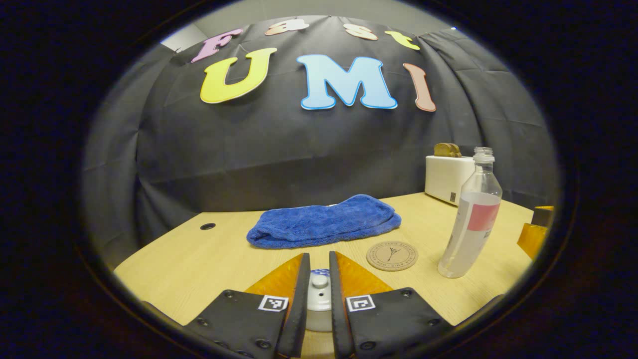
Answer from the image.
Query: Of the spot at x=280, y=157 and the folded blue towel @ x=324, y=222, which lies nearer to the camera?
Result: The folded blue towel @ x=324, y=222 is closer.
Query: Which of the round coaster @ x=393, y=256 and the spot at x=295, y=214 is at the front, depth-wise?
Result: The round coaster @ x=393, y=256 is nearer.
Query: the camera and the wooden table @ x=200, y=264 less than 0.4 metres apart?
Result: yep
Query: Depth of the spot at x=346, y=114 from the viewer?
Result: Around 0.538 metres.
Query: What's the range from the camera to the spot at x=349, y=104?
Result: 0.529 metres.
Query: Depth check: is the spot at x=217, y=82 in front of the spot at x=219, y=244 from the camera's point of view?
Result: nope
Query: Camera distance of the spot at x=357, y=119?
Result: About 0.543 metres from the camera.
